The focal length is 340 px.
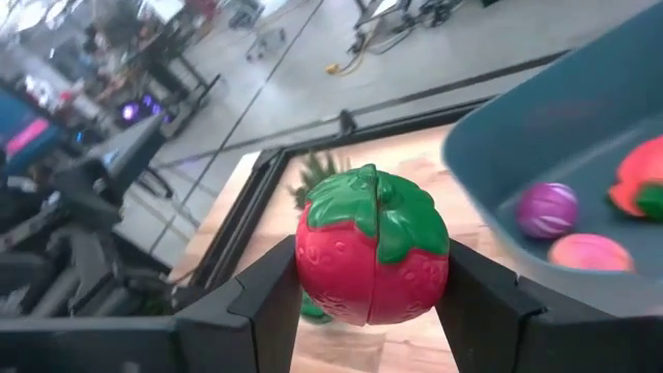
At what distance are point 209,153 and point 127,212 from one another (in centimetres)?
101.8

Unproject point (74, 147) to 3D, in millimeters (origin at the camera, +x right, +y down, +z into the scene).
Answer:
(-904, -144, 1165)

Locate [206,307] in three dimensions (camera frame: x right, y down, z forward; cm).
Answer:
(-2.3, 2.2, 6.1)

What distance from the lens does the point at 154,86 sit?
4626mm

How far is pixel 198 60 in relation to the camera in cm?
503.3

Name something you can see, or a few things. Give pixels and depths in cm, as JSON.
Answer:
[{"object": "toy strawberry", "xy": [374, 247], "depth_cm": 7.8}]

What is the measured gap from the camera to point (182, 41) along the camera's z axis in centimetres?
475.0

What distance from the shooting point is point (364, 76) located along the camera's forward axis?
2822 mm

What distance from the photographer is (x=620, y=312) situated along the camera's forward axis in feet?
0.788

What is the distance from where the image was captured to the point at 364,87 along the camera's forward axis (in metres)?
2.683

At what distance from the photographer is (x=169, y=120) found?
456.3 cm

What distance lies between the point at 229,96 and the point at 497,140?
14.539 ft

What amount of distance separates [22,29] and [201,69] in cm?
202.1

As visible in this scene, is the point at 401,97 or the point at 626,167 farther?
the point at 401,97

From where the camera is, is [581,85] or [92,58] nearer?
[581,85]

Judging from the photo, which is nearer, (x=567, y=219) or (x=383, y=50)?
(x=567, y=219)

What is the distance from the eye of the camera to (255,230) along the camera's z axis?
23.53 inches

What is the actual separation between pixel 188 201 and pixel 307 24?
301.5 centimetres
